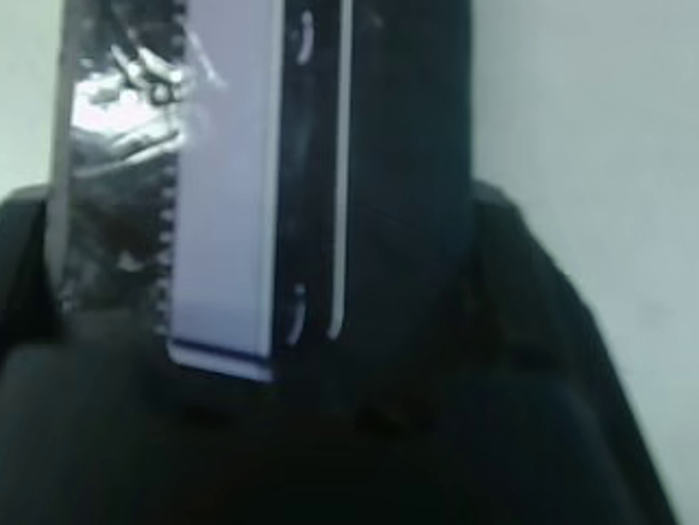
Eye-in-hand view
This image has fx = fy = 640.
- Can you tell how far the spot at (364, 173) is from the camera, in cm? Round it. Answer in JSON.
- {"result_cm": 9}
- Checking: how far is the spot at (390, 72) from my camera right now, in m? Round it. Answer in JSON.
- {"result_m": 0.09}
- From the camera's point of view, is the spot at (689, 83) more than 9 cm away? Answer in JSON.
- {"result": true}
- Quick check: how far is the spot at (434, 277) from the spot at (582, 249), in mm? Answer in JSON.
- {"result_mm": 65}
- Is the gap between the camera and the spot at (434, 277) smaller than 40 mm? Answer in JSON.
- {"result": false}
